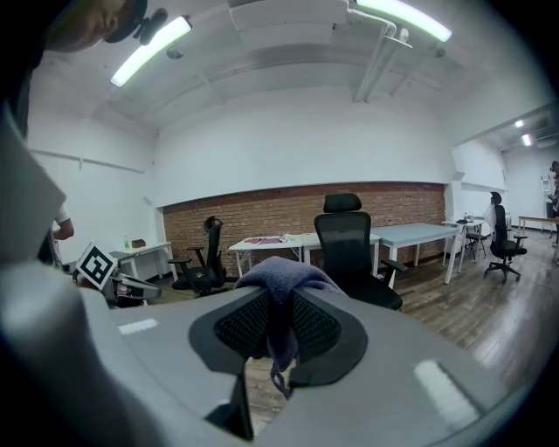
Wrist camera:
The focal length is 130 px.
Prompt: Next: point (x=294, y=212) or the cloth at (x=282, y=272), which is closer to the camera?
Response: cloth at (x=282, y=272)

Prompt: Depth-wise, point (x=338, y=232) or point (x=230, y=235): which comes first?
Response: point (x=338, y=232)

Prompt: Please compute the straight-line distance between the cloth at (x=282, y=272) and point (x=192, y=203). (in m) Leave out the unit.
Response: 2.47

